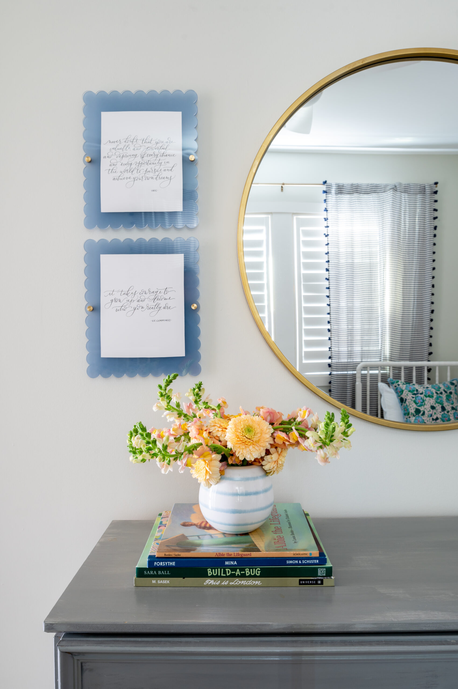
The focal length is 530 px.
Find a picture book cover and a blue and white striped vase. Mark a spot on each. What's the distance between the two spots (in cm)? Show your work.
Picture book cover: at (253, 544), depth ≈ 87.6 cm
Blue and white striped vase: at (238, 499), depth ≈ 88.0 cm
Difference across the image ≈ 7.5 cm
Depth difference = 88.0 - 87.6 = 0.4 cm
Distance = √(difference across the image² + depth difference²) = √(7.5² + 0.4²) = 7.5 cm
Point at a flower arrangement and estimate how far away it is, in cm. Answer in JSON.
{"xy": [231, 435], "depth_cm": 86.3}
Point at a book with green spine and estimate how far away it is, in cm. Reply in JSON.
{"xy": [222, 570], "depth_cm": 83.6}
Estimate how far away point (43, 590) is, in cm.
110.8
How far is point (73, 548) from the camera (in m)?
1.107
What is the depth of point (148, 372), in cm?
109.8
